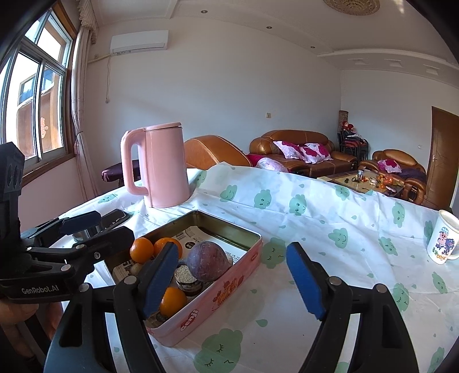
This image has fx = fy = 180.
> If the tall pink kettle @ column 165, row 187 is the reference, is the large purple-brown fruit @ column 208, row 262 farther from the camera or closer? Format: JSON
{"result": "closer"}
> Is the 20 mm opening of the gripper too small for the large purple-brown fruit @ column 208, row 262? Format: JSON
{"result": true}
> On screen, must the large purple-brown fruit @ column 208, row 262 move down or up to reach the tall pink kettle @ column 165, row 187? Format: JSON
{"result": "up"}
